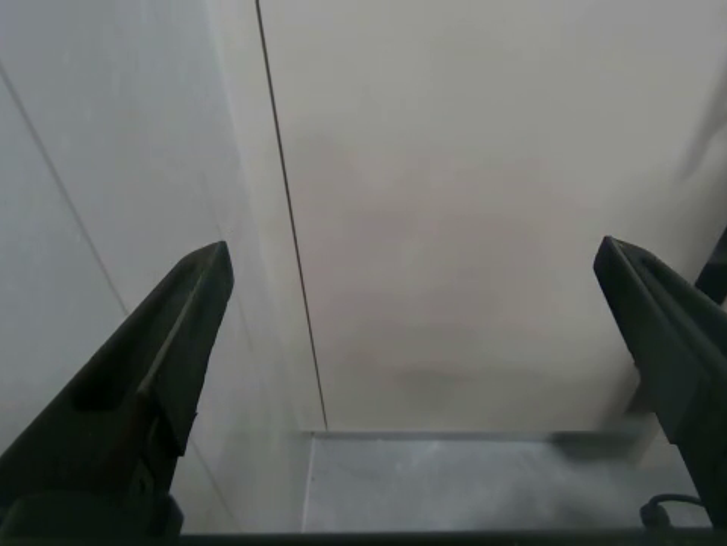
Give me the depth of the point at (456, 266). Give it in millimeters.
Approximately 478 millimeters
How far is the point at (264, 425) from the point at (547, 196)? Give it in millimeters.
Approximately 341 millimeters
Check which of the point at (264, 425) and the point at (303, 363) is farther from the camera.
The point at (303, 363)
